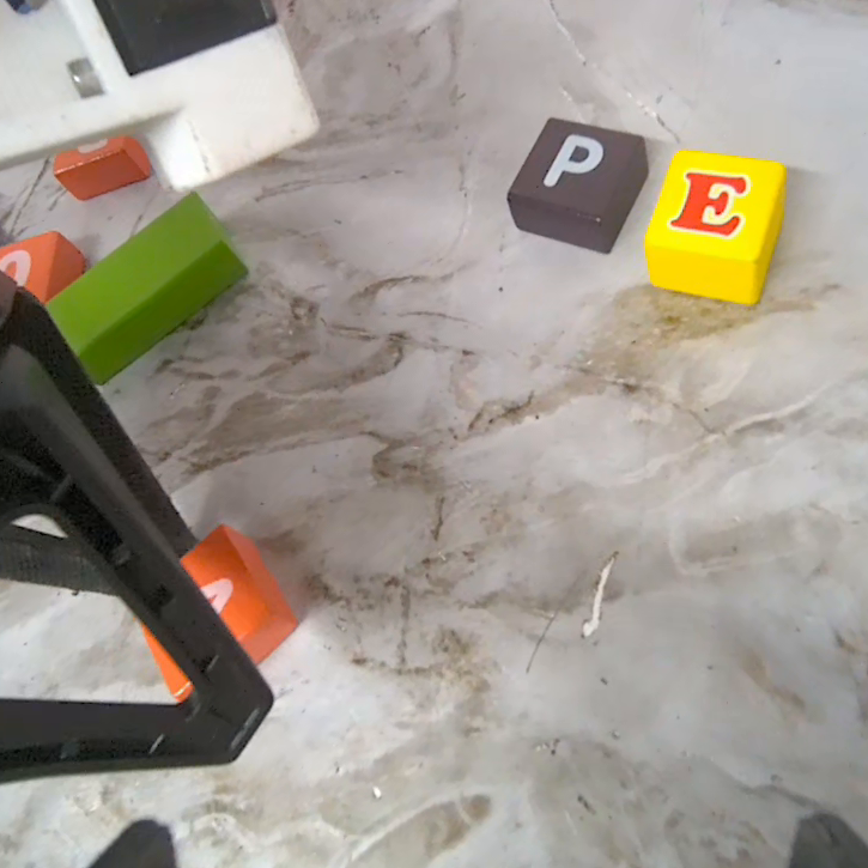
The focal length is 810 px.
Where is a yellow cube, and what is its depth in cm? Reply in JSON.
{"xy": [712, 230], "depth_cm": 19.8}
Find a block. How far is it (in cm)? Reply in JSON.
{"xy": [577, 184], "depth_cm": 22.2}
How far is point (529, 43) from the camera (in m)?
0.274
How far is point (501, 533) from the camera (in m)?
0.201
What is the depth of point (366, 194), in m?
0.264
